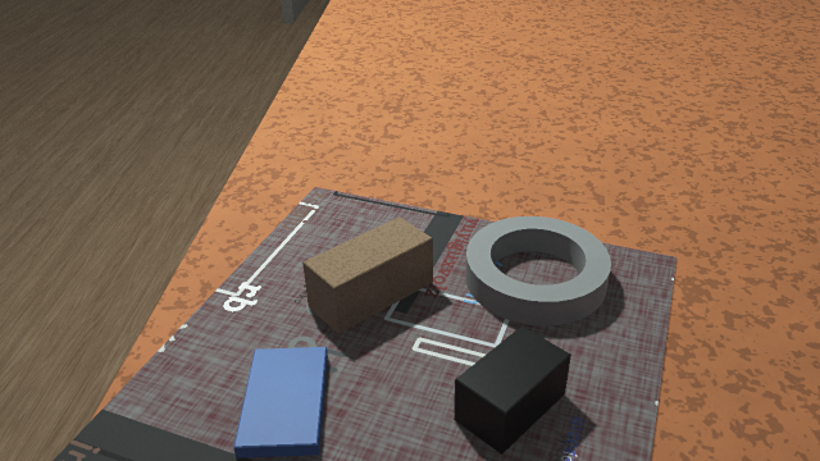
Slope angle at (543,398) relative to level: 90 deg
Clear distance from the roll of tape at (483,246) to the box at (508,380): 0.044 m
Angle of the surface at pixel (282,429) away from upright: 90 deg
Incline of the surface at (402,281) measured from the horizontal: 90 deg
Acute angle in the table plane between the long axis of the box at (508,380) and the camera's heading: 45 deg
